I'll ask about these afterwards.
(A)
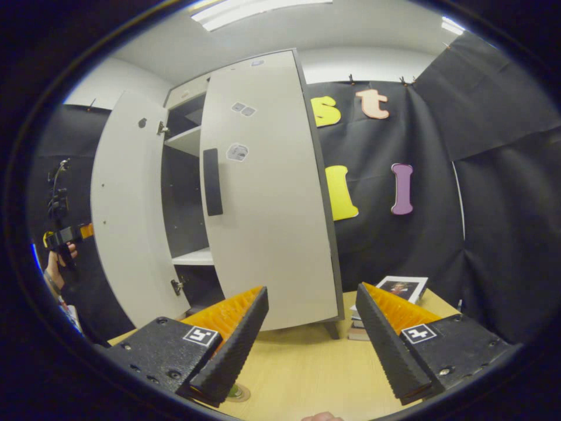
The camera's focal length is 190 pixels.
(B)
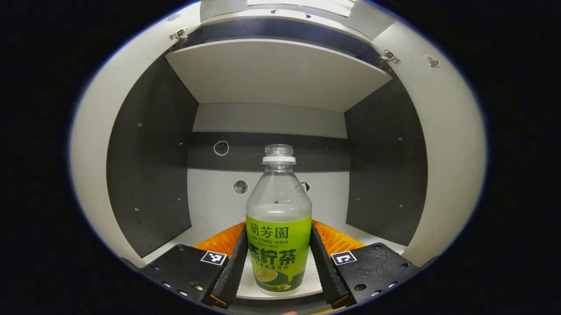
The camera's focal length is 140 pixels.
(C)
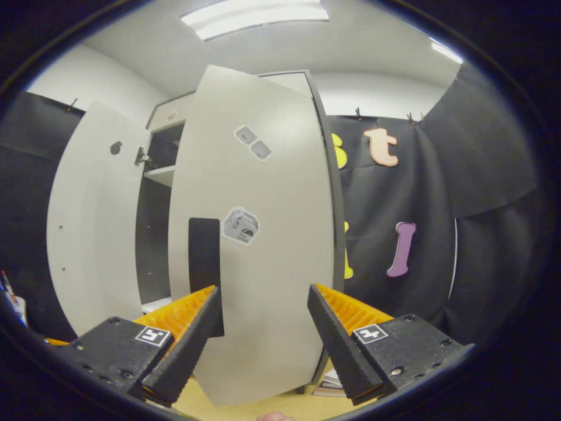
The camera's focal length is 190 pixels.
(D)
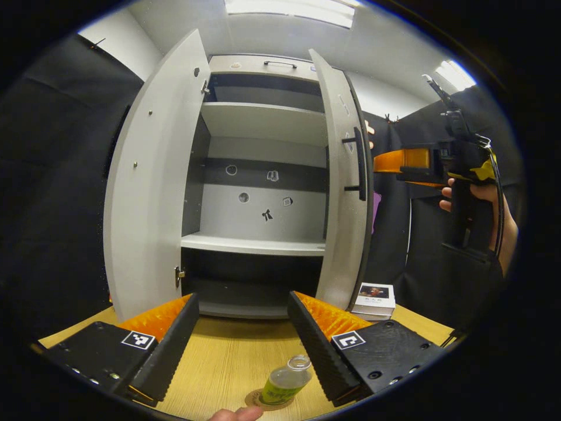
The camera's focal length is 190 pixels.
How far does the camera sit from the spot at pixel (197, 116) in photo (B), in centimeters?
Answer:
I'd say 32.6 centimeters.
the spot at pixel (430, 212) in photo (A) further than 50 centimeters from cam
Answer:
Yes
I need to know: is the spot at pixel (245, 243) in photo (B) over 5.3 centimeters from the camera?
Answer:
Yes
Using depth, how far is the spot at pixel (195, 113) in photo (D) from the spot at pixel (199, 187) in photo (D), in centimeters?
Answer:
approx 28.1 centimeters
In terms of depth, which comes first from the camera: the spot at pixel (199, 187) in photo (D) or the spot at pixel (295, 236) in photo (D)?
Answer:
That's the spot at pixel (199, 187) in photo (D).
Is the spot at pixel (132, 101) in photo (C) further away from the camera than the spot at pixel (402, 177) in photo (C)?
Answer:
Yes
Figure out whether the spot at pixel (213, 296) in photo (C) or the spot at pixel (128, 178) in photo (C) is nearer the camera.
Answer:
The spot at pixel (213, 296) in photo (C), by the look of it.
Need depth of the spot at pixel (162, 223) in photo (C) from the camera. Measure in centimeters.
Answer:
Depth: 50.5 centimeters.
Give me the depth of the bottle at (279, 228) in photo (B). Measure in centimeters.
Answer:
The bottle at (279, 228) in photo (B) sits about 9.5 centimeters away.
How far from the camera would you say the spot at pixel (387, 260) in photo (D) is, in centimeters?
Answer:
Approximately 105.7 centimeters.
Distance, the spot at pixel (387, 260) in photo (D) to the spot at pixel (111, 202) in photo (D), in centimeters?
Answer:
About 134.0 centimeters.
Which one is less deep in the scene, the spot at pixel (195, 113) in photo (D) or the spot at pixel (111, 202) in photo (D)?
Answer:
The spot at pixel (111, 202) in photo (D), by the look of it.
